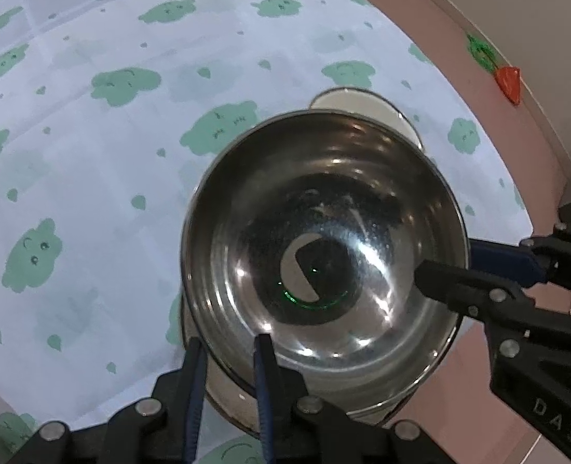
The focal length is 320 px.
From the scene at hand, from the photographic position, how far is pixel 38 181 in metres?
0.204

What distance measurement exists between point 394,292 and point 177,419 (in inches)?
4.64

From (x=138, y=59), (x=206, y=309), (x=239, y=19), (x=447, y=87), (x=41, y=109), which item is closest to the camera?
(x=206, y=309)

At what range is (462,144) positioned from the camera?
324 millimetres

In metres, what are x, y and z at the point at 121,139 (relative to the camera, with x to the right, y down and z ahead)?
(-0.132, -0.081, 0.231)

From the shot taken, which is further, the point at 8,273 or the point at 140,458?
the point at 8,273

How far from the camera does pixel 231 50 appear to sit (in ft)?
0.920

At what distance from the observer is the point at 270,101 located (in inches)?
10.72

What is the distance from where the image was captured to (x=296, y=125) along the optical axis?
13.7cm

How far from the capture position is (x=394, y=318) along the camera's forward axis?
0.145 meters

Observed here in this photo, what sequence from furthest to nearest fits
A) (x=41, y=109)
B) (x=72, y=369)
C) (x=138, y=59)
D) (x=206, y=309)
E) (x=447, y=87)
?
(x=447, y=87) → (x=138, y=59) → (x=41, y=109) → (x=72, y=369) → (x=206, y=309)

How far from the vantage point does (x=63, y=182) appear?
0.210 m

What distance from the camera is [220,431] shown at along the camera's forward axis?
0.191 metres

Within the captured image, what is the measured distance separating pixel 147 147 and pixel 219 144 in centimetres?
5.9

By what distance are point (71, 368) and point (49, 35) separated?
365 millimetres

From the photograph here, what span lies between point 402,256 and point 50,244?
0.243 metres

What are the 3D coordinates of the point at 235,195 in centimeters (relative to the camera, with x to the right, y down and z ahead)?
(-2.1, -1.6, 13.5)

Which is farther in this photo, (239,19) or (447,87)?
(447,87)

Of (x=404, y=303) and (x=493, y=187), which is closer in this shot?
(x=404, y=303)

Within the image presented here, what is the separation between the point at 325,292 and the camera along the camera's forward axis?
15.2 centimetres

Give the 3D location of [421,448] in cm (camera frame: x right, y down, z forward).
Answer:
(3.6, 5.0, 5.8)

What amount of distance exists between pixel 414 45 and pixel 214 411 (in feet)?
1.570

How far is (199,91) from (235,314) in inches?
8.44
